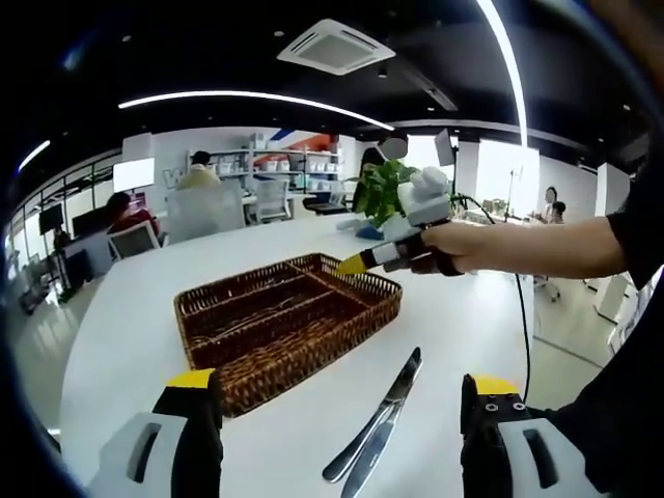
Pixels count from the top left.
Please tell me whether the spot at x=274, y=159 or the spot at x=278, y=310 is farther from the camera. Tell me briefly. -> Looks like the spot at x=274, y=159.
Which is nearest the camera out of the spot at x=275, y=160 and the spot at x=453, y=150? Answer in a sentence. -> The nearer one is the spot at x=453, y=150.
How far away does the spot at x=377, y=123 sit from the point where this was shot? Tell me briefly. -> About 14 feet from the camera.
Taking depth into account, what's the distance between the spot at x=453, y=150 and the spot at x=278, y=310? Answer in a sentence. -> That's roughly 6 feet.
